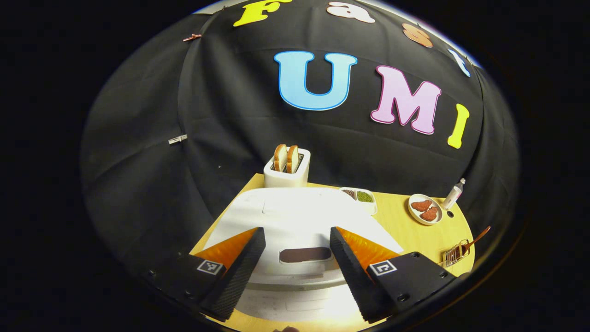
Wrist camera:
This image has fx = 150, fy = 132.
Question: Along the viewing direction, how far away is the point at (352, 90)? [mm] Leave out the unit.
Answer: 469

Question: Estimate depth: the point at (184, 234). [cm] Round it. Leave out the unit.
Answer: 59

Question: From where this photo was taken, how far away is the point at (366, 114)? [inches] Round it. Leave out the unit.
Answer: 20

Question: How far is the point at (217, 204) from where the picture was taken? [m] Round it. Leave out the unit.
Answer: 0.79

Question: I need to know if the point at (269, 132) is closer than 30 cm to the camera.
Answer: No.

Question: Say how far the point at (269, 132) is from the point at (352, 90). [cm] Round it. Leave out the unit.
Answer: 40

